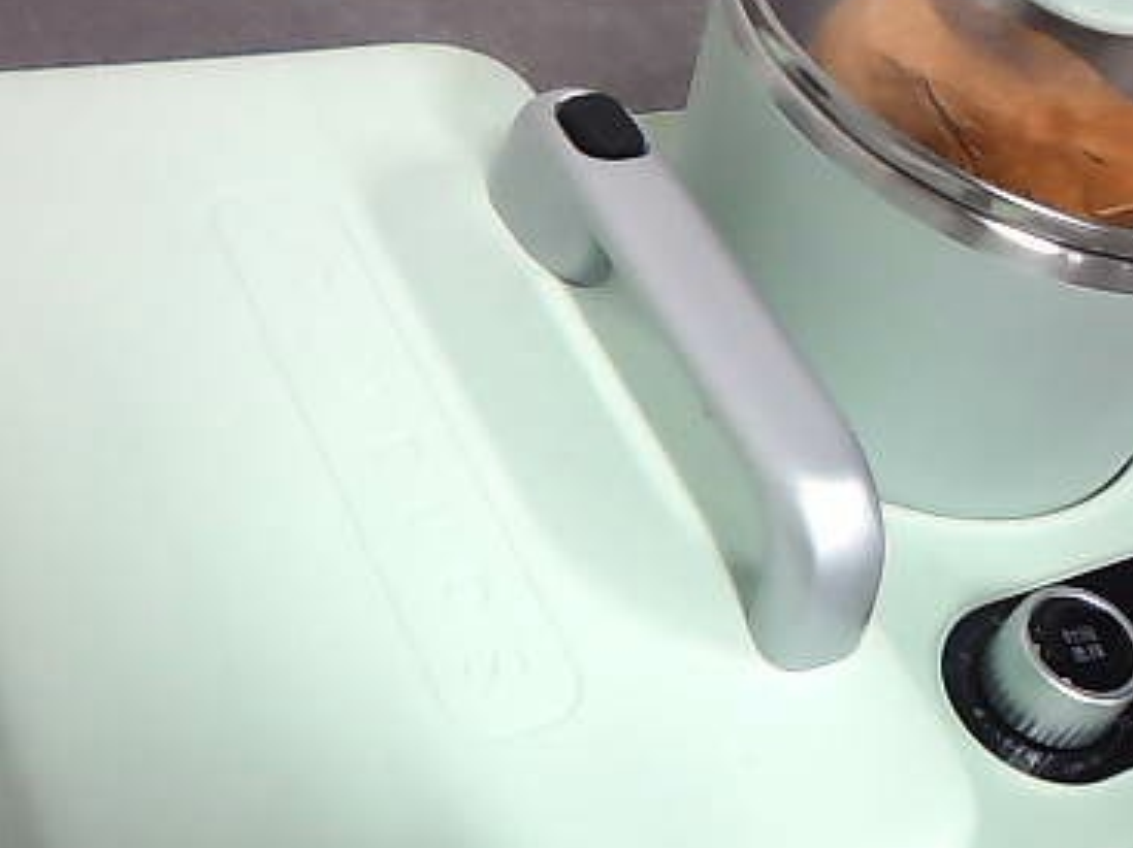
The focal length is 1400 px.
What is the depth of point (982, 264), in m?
0.301
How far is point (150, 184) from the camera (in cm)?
31.7
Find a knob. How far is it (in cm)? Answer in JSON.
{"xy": [1063, 660], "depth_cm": 31.5}
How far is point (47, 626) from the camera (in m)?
0.247
